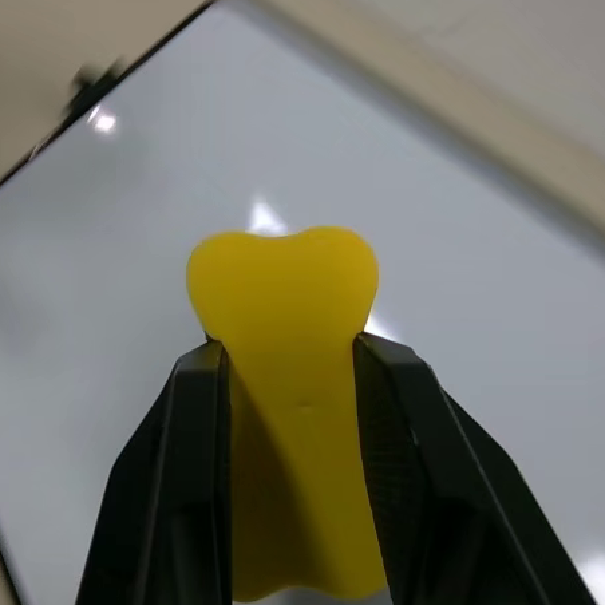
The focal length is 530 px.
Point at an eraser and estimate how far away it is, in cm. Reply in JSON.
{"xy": [284, 391], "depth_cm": 9.7}
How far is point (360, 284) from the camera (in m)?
0.101
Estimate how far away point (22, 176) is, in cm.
20.3
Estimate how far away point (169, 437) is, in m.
0.069
